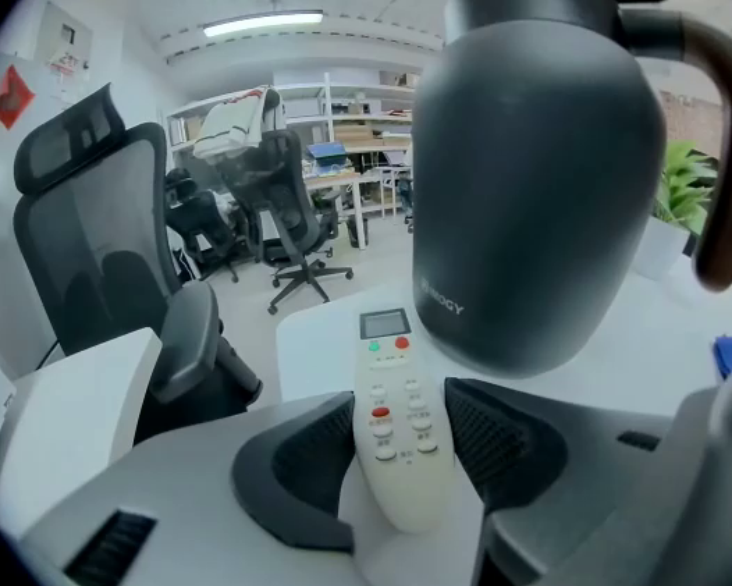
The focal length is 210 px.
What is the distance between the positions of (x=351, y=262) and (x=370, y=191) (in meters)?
1.85

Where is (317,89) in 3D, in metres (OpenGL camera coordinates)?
(-0.695, 2.496, -1.954)

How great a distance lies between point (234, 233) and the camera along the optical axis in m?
1.77

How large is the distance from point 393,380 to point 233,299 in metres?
1.87

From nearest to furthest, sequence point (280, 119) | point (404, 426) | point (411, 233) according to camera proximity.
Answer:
1. point (404, 426)
2. point (280, 119)
3. point (411, 233)

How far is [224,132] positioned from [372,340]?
985mm

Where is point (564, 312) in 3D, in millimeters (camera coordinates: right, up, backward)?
(86, -10, -68)

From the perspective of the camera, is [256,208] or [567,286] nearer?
[567,286]

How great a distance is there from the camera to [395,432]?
8.4 centimetres

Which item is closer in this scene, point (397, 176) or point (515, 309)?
point (515, 309)

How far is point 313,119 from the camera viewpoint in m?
2.05

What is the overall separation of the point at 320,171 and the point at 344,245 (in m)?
0.79

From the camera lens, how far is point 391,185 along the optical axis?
8.249 feet

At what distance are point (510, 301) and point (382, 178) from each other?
9.728 feet

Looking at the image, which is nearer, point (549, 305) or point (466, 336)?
point (549, 305)

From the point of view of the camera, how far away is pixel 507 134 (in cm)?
4.6

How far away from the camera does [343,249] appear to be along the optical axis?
83.84 inches

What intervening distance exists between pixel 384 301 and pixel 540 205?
132 mm

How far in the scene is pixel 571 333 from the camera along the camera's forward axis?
74 millimetres

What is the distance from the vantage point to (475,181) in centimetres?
6.1

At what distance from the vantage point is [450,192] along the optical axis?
72 millimetres

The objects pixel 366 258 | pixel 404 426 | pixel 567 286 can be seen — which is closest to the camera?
pixel 567 286

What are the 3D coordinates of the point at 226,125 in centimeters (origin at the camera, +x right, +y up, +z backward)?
(-57.8, 63.7, -62.1)
